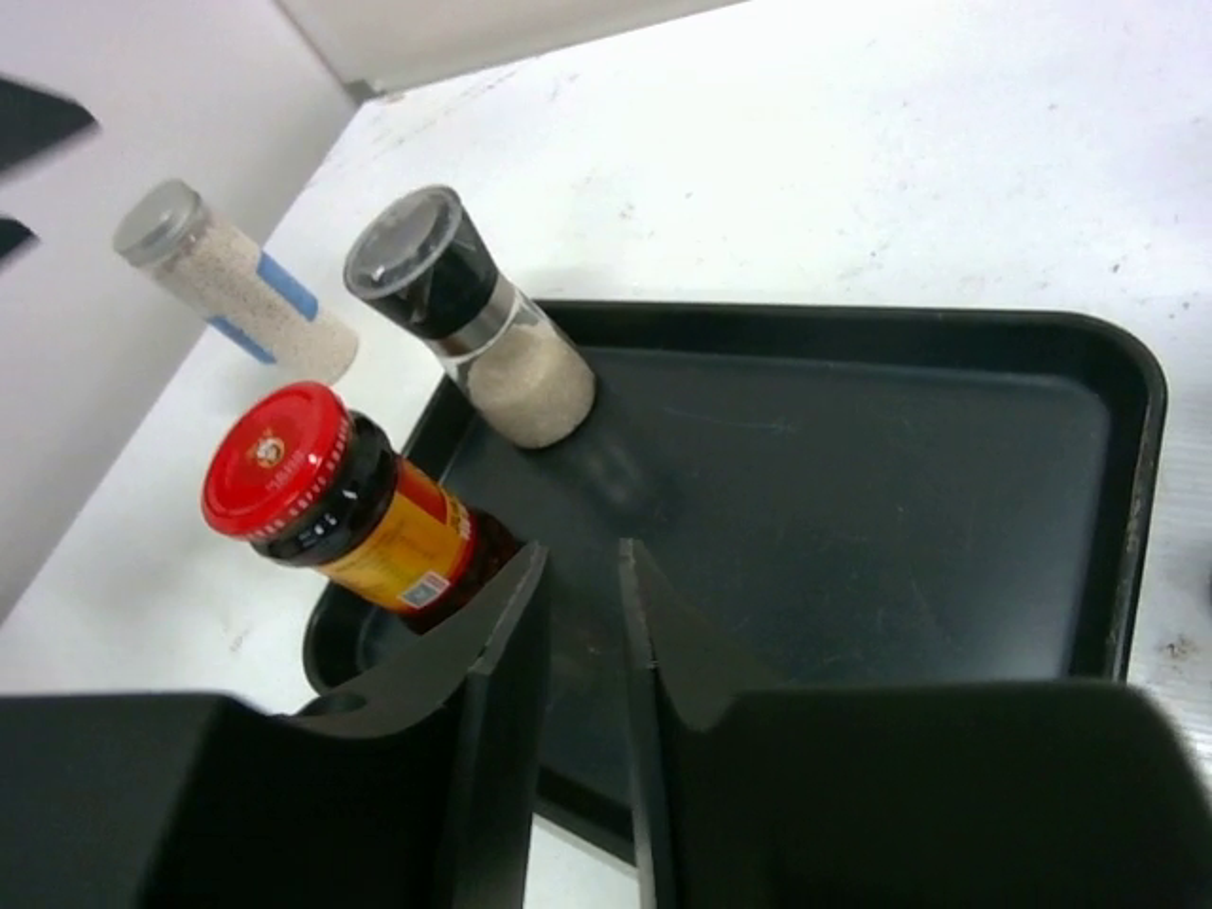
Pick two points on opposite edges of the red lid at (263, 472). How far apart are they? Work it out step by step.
Physical size ≈ 6.4 cm
Opposite edges: (211, 525), (338, 398)
Size in pixels = √((338 − 211)² + (525 − 398)²) = 180 px
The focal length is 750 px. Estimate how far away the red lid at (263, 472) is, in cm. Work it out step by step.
Depth = focal length × physical size ÷ size in pixels = 750 × 6.4 ÷ 180 = 26.7 cm
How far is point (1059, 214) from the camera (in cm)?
33.2
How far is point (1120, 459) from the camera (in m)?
0.262
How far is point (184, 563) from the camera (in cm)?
50.6
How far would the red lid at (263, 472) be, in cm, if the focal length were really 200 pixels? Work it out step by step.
Depth = focal length × physical size ÷ size in pixels = 200 × 6.4 ÷ 180 = 7.1 cm
